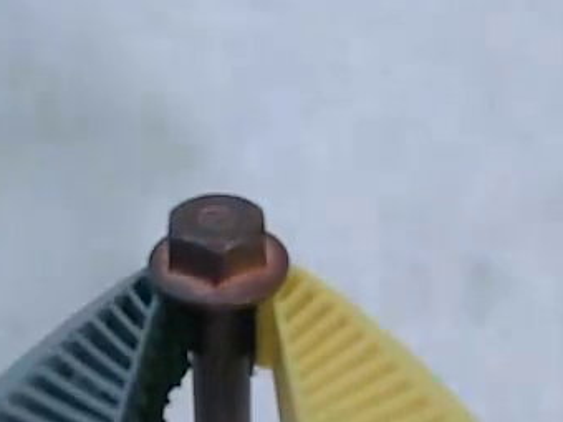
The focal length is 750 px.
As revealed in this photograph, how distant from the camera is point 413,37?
0.583 ft

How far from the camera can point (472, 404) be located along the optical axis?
0.185 meters

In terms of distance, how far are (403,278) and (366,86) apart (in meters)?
0.047

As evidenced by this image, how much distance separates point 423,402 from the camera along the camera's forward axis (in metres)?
0.098

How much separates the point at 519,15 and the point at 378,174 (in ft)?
0.165

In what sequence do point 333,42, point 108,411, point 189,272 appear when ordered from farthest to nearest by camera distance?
point 333,42 → point 189,272 → point 108,411

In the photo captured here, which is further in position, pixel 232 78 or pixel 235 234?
pixel 232 78

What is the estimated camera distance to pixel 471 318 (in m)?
0.183

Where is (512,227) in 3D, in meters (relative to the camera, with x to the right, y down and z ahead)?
(0.055, 0.004, 0.182)

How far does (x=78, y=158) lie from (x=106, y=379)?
9.0 centimetres

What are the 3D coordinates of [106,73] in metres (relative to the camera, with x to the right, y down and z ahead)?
(-0.043, -0.033, 0.178)

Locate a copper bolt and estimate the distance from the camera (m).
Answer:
[217, 244], 0.112 m

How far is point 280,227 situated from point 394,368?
0.080 metres

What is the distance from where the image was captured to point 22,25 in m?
0.177

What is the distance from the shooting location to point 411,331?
0.183m

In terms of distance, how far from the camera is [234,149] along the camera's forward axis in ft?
0.589

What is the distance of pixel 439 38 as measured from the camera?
0.178 m

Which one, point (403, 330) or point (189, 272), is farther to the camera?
point (403, 330)
